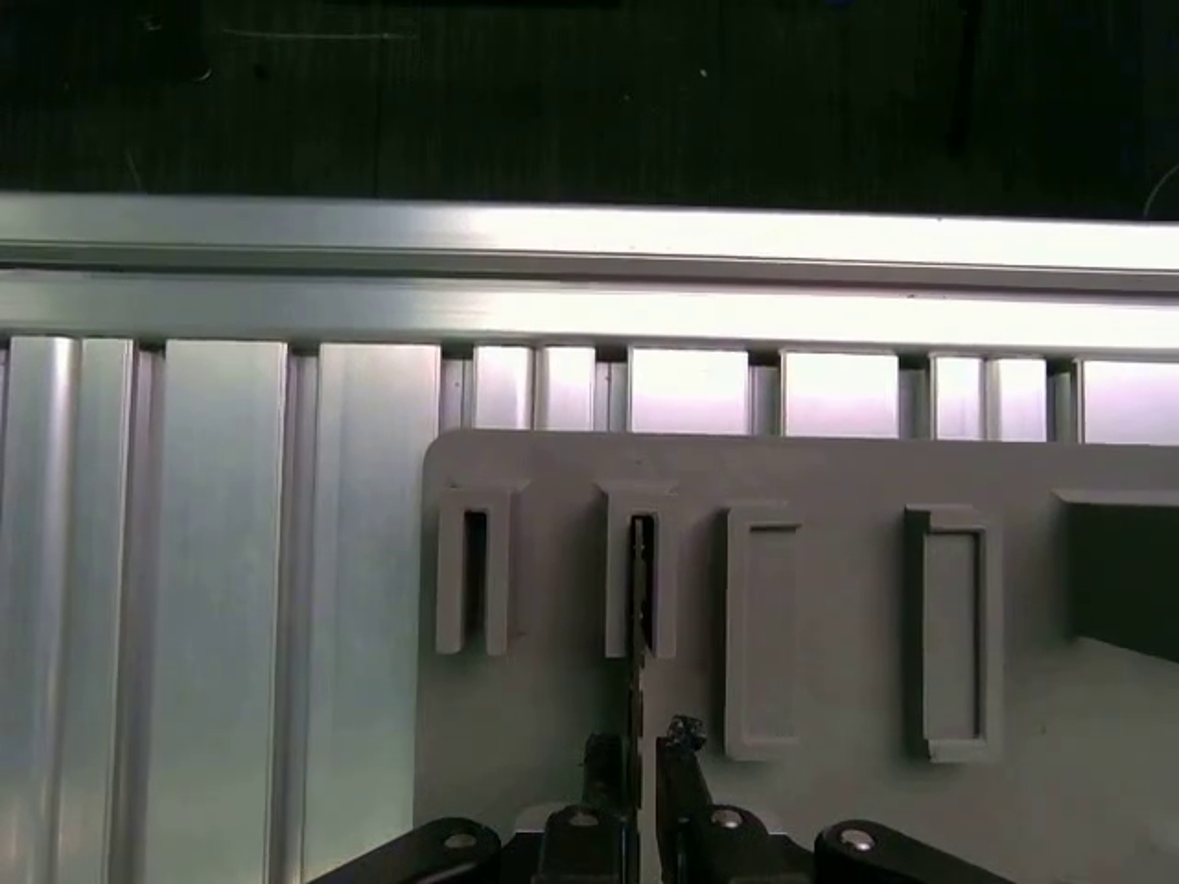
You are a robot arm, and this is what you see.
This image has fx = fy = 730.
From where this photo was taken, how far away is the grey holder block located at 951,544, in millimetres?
172 mm
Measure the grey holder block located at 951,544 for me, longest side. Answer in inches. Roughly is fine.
2 in
